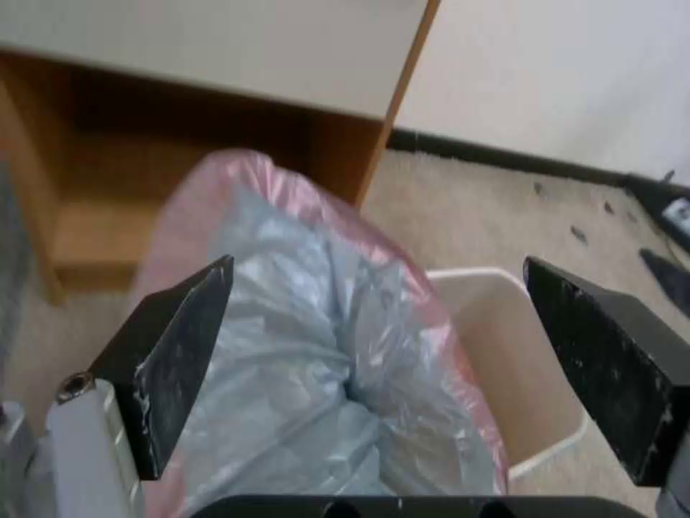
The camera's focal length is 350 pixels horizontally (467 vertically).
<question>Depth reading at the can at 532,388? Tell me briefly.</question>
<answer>Approximately 36.2 cm.</answer>
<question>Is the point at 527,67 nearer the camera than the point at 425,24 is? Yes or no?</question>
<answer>no</answer>
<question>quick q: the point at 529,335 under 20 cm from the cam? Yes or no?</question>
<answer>no</answer>
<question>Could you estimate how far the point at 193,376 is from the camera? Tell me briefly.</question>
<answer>I'd say 9.6 cm.</answer>
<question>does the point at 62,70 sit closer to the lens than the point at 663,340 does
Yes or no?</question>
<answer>no</answer>
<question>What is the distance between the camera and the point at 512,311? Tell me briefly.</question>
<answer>Around 37.9 cm.</answer>
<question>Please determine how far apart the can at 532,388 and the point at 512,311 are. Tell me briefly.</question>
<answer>Approximately 6.1 cm.</answer>
